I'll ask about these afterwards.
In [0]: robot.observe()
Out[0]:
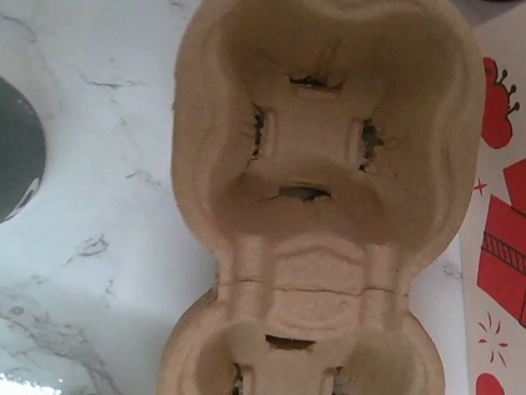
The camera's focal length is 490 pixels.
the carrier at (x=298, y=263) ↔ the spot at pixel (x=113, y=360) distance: 11.2 cm
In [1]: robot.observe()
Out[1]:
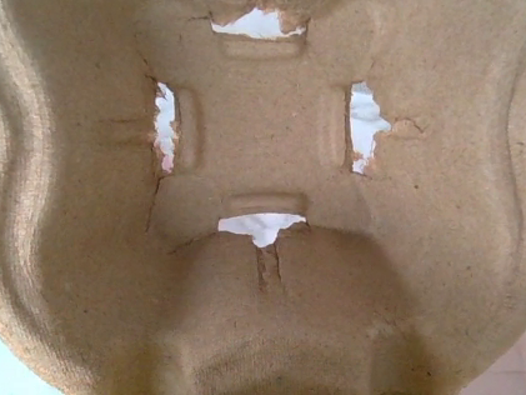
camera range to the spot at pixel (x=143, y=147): 10.0 cm
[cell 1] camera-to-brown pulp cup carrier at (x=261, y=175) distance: 10.9 cm
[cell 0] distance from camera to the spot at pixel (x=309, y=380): 21.0 cm
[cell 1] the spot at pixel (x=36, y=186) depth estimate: 7.9 cm
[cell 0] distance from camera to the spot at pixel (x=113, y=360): 22.2 cm
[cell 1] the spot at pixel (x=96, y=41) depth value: 8.9 cm
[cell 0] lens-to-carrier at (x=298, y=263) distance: 16.6 cm
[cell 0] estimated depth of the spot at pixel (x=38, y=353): 21.8 cm
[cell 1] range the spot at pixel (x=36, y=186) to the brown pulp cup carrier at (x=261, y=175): 4.7 cm
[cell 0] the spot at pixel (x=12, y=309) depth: 21.7 cm
